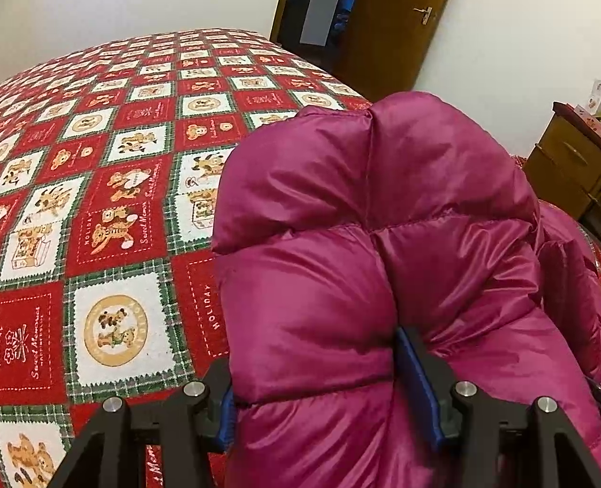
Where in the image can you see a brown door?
(401,4)

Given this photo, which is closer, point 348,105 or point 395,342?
point 395,342

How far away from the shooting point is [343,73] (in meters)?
2.442

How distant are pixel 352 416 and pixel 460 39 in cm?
226.4

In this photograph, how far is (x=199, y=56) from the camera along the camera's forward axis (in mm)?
610

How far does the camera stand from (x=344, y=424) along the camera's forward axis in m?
0.079

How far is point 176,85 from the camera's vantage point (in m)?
0.453

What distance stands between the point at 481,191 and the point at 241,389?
0.405 ft

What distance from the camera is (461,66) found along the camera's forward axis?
1518 mm

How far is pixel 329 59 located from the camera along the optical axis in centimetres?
267.7

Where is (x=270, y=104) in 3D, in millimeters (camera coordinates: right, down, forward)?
(-51, -223, 433)

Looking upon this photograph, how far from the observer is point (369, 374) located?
93mm

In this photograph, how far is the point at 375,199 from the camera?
0.113m

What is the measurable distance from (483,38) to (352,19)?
1287 millimetres

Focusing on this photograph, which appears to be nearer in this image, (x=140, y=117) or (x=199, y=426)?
(x=199, y=426)

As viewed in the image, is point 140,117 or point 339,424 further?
point 140,117

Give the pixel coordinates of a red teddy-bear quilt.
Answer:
[63, 213]

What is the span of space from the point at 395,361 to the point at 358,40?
281.1cm

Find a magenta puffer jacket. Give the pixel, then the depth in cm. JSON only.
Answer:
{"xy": [372, 237], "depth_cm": 11.2}

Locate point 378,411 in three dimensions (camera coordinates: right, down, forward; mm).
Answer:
(25, 57, 86)
